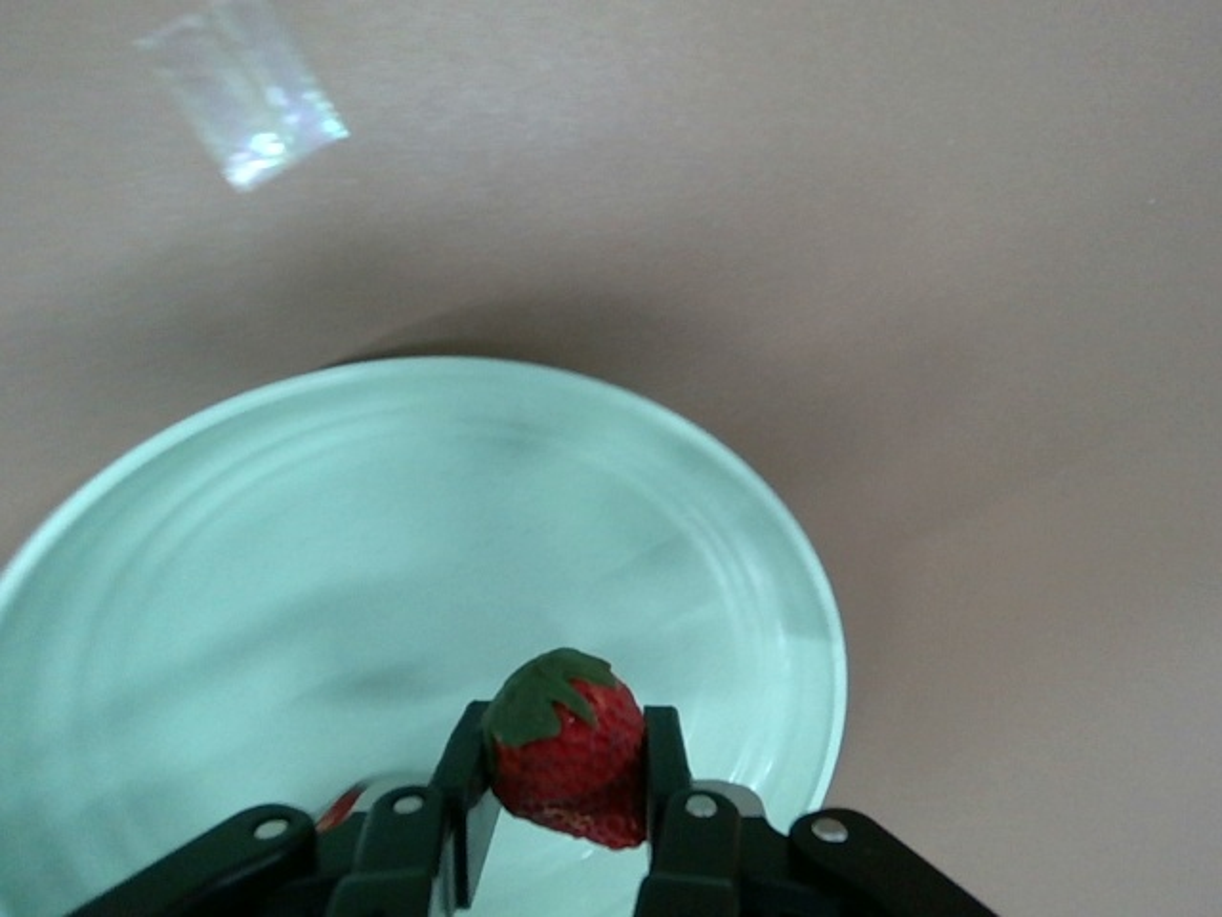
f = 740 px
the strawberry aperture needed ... 1 in
